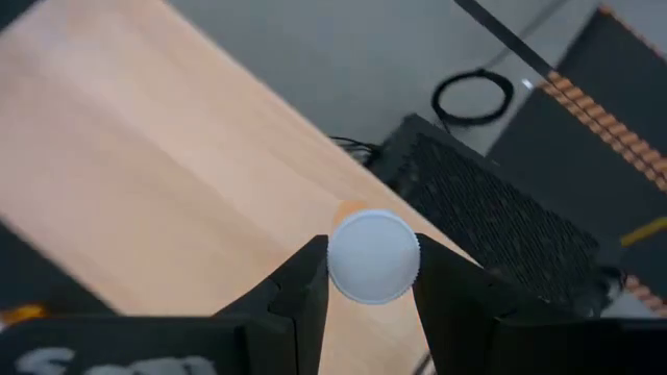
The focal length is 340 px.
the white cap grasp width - 2.5 centimeters
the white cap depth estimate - 9.2 centimeters
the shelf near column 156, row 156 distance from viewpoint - 25.1 centimeters
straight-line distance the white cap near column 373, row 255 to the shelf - 21.9 centimeters
